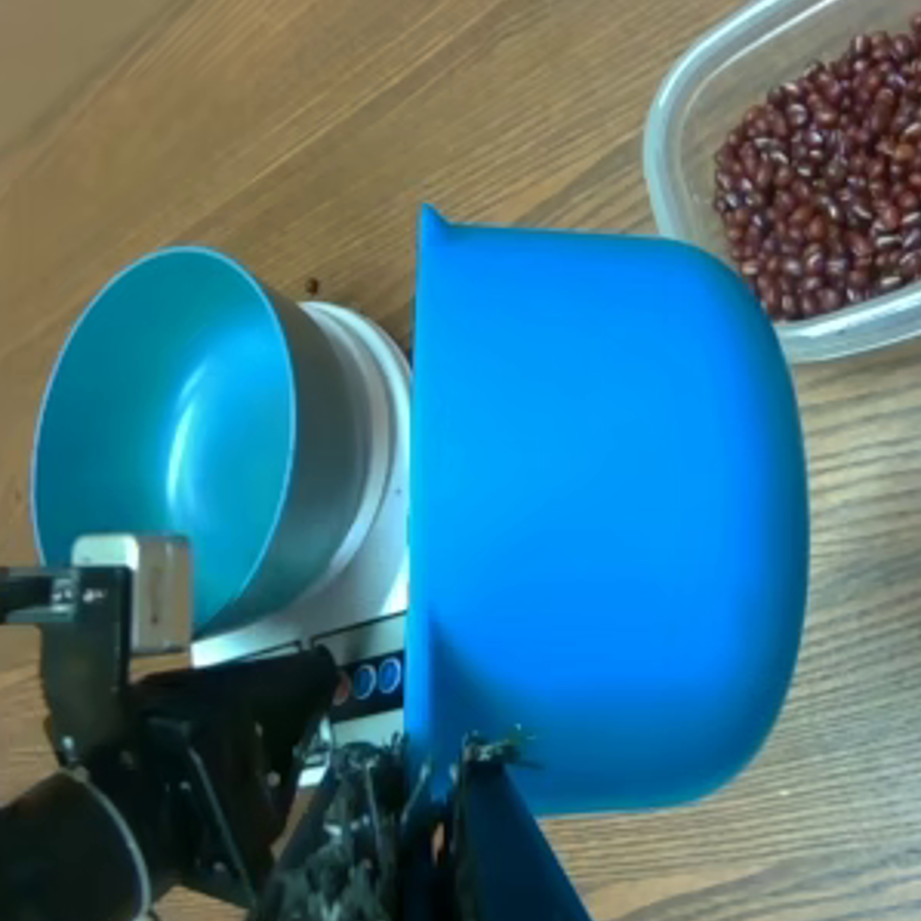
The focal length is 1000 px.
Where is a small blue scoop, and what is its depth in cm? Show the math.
Location: (608, 426)
Opposite edges: (410, 509), (804, 518)
Apparent size = √((804 - 410)² + (518 - 509)²) = 394 px
Physical size ≈ 4.1 cm
Distance = focal length × physical size / apparent size = 1000 × 4.1 / 394 = 10.4 cm
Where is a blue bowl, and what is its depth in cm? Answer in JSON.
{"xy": [201, 438], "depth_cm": 48.0}
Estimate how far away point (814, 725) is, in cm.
33.6
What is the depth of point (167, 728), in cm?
33.5
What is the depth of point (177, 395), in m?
0.481
